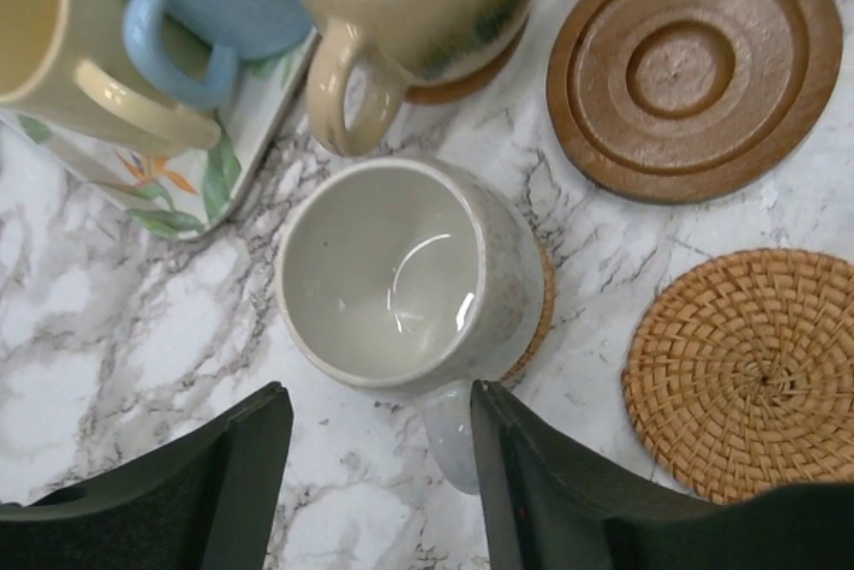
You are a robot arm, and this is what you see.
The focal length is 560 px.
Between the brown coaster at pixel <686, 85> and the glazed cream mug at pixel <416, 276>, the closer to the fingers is the glazed cream mug.
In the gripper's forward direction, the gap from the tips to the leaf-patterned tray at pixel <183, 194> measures 194mm.
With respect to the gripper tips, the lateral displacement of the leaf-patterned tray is 126mm to the left.
